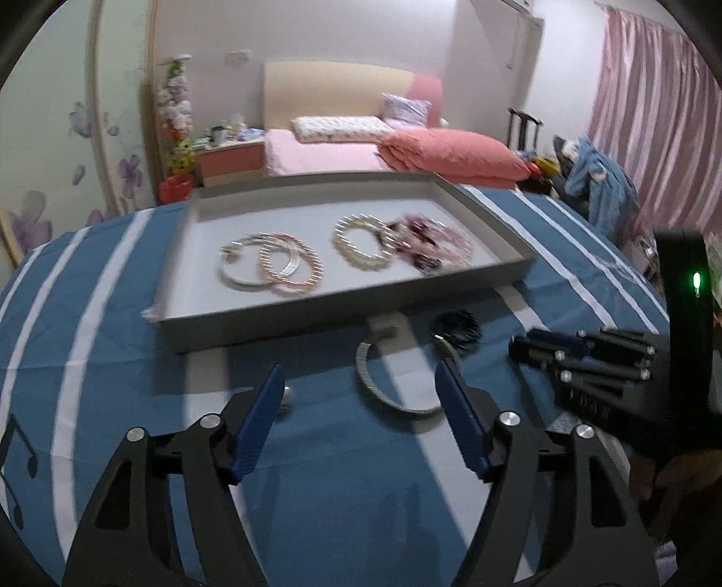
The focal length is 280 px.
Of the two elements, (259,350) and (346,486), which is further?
(259,350)

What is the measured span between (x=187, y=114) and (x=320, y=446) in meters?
2.106

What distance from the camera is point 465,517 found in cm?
10.3

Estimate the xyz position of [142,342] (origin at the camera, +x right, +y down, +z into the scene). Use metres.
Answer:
(-0.159, 0.036, 0.155)

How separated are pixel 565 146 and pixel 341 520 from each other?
2.371 meters

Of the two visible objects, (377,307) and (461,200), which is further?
(461,200)

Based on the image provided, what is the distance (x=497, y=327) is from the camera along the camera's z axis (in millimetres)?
205

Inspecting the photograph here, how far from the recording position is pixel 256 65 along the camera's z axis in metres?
1.377

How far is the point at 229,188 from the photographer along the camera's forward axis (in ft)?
0.919

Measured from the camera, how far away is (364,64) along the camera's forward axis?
5.260ft

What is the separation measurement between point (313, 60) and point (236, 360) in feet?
7.253

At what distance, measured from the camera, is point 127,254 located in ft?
0.732

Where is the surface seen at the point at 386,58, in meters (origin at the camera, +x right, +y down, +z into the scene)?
(0.204, -1.853, 1.617)

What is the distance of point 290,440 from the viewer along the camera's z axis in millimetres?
130

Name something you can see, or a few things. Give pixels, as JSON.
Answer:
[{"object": "open silver bangle", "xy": [384, 389]}]

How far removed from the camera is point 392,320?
0.200 m

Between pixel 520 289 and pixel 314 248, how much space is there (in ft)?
0.669

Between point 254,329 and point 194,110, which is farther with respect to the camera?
point 194,110
